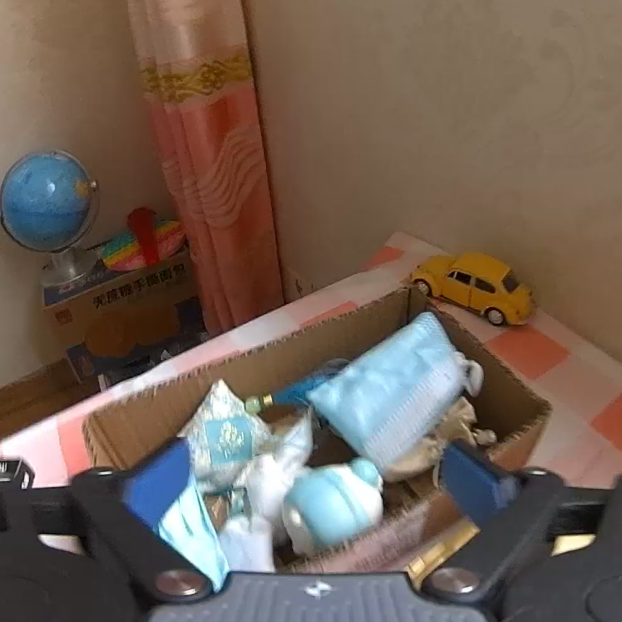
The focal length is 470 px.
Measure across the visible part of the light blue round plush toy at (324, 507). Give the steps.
True size ≈ 5.0 cm
Edges: (283, 521), (383, 489)
Apparent size = √((383 - 283)² + (521 - 489)²) = 105 px
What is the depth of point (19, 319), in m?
1.01
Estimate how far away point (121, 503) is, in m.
0.08
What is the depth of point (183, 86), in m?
0.60
